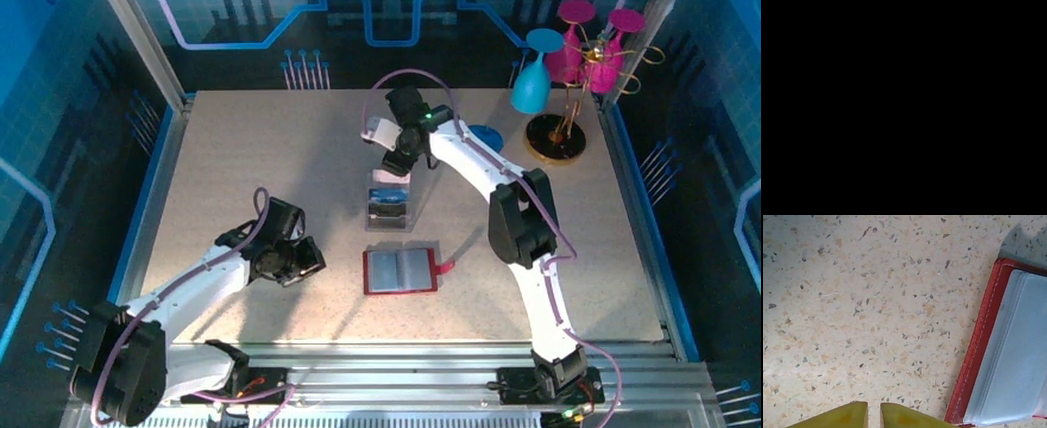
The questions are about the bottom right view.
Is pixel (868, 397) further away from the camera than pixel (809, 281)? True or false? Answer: true
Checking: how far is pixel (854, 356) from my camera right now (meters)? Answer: ~0.150 metres
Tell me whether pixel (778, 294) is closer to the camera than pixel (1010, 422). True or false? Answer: true
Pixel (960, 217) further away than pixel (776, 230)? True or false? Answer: true
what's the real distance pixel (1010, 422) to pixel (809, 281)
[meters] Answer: ~0.167 metres
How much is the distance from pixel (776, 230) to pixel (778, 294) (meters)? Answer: ~0.025 metres
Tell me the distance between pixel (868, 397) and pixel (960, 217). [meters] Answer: ~0.099 metres
